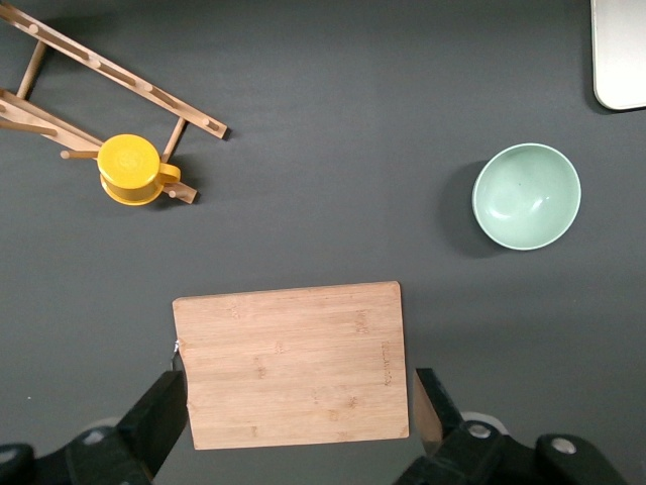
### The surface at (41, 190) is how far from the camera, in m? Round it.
0.57 metres.

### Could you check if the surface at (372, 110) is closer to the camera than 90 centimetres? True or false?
True.

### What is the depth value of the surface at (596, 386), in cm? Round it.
58 centimetres.

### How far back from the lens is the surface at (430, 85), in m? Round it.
0.53 metres.

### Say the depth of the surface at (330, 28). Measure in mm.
526 millimetres.

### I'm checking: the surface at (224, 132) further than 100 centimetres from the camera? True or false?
False.

